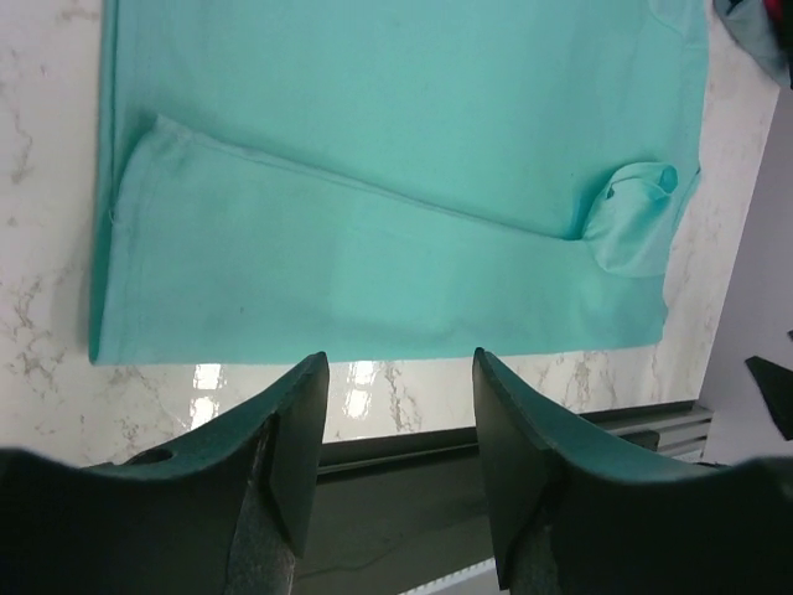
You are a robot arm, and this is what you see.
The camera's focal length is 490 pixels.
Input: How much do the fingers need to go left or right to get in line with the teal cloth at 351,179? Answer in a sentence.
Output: The lateral offset of the teal cloth at 351,179 from the gripper fingertips is 30 mm to the left.
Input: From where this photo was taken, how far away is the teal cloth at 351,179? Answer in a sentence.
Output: Measured from the camera, the teal cloth at 351,179 is 300 mm away.
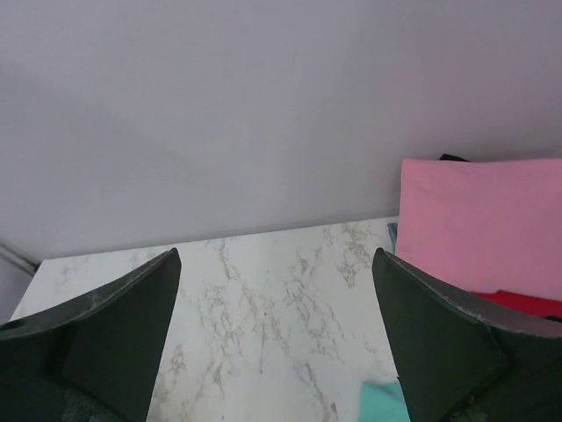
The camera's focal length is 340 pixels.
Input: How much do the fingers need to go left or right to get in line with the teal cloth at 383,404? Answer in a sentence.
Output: The lateral offset of the teal cloth at 383,404 from the gripper fingertips is 138 mm to the right.
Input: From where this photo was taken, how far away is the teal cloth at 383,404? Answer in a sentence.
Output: Measured from the camera, the teal cloth at 383,404 is 444 mm away.
